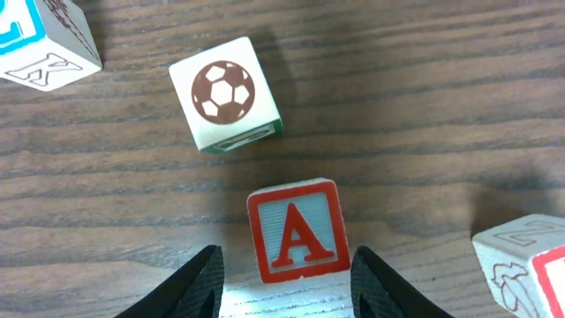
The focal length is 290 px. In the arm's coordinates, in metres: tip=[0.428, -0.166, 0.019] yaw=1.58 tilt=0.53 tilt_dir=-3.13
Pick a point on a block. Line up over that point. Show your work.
Block: pixel (297, 231)
Going straight down, the gripper lands at: (282, 260)
Gap right in the image ~ 0.005 m
Gap up in the image ~ 0.010 m
Image right, in the arm's axes = (cos(yaw), sin(yaw)) = (cos(1.58), sin(1.58)) = (-0.009, 1.000)
Image up, in the arm's axes = (-sin(yaw), cos(yaw)) = (-1.000, -0.009)
Move = gap right * image right + gap up * image up = 0.005 * (-0.009, 1.000) + 0.010 * (-1.000, -0.009) = (-0.010, 0.005) m
Goal = tip + move = (0.428, -0.166) + (-0.010, 0.005) = (0.418, -0.161) m
Length of the move = sqrt((-0.010)**2 + 0.005**2) = 0.011 m
Lined up already (within 0.02 m)? 0.011 < 0.02, so yes
